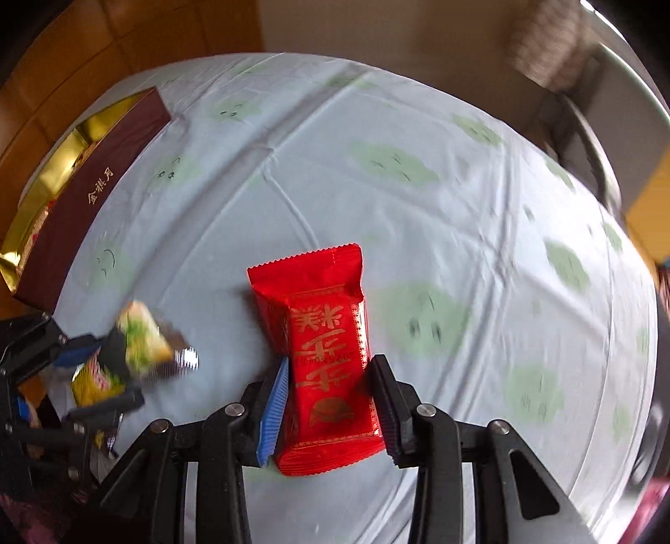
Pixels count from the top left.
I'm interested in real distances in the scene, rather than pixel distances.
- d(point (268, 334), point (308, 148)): 14 centimeters
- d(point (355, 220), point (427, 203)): 6 centimeters
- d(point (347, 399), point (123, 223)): 22 centimeters
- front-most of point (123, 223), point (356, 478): point (356, 478)
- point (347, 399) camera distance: 10 centimeters
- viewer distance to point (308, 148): 18 centimeters
